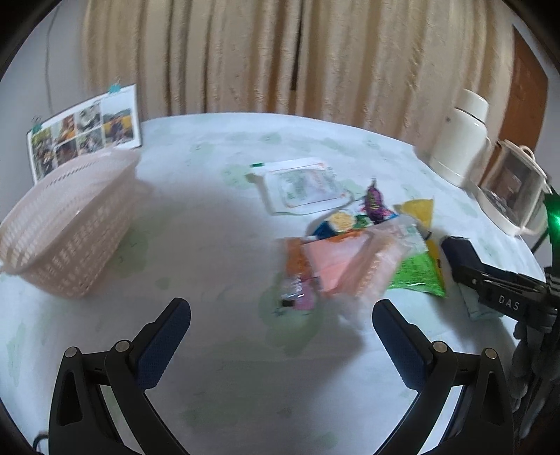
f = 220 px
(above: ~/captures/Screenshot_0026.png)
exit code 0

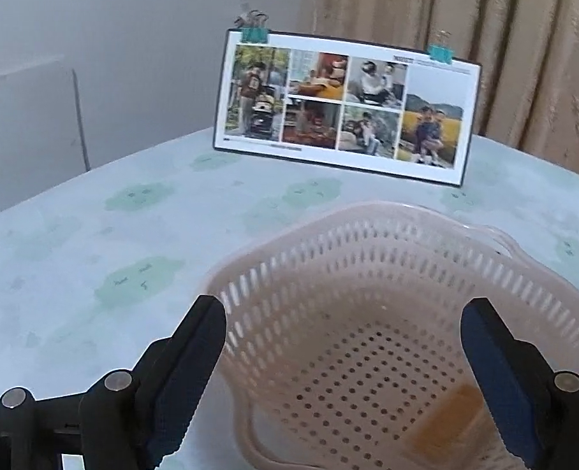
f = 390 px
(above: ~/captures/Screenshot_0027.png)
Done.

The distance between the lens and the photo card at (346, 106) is sixteen inches.
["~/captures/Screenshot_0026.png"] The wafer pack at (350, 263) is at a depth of six inches.
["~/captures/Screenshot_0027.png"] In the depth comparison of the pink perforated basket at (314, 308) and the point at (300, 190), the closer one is the pink perforated basket at (314, 308).
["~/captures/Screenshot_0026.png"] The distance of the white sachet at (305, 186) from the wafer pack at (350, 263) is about four inches.
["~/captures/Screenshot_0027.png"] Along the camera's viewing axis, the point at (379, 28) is thirty-seven inches out.
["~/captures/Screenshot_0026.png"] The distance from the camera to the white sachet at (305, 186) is nine inches.
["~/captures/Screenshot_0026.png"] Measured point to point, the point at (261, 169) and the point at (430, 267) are eight inches apart.
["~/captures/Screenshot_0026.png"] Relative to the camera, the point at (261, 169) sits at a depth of ten inches.
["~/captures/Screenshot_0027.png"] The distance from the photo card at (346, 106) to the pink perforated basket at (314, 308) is ten inches.
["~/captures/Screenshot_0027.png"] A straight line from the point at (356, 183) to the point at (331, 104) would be four inches long.
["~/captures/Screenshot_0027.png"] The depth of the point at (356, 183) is sixteen inches.
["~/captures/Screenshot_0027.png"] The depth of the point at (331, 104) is sixteen inches.
